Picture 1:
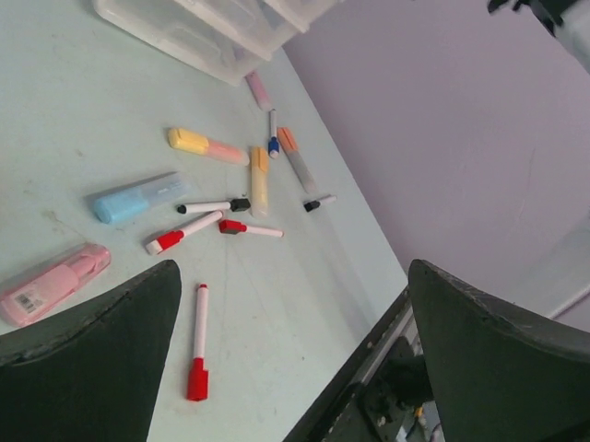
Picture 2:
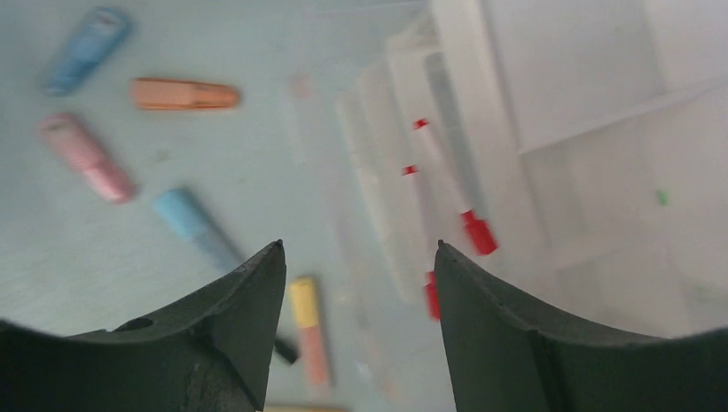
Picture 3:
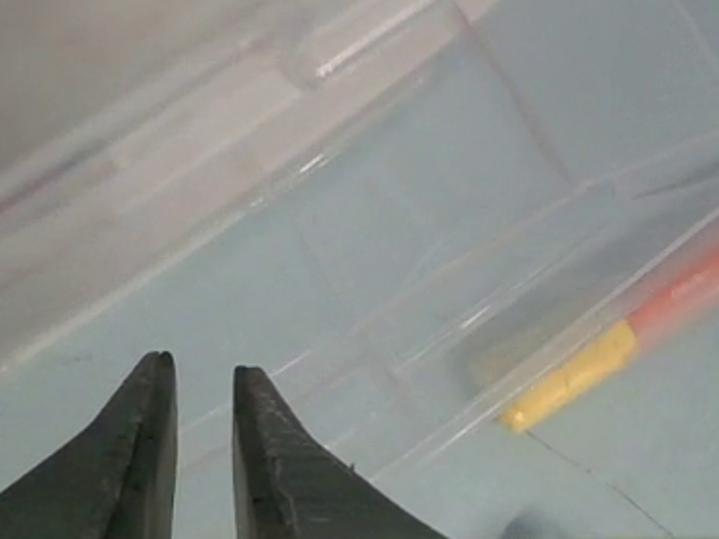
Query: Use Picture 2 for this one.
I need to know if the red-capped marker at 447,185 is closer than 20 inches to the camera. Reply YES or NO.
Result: YES
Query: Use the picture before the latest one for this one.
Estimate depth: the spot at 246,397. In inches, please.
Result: 3.8 inches
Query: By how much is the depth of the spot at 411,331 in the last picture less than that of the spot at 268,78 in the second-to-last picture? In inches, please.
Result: 3.8 inches
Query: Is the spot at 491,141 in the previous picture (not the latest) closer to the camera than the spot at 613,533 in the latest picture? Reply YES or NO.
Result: YES
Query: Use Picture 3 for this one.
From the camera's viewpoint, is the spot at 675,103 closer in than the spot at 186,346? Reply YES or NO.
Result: NO
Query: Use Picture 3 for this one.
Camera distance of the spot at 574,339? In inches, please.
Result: 10.6 inches
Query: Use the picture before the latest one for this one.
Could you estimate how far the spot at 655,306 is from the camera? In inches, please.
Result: 8.2 inches
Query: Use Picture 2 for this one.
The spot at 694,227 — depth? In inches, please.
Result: 8.8 inches
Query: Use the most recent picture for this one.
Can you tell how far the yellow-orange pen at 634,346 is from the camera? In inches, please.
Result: 10.7 inches
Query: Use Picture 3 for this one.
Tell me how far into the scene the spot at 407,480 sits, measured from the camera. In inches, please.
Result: 10.5 inches
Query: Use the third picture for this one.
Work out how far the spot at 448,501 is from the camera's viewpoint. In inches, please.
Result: 10.6 inches
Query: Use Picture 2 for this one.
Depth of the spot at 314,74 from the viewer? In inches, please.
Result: 15.2 inches
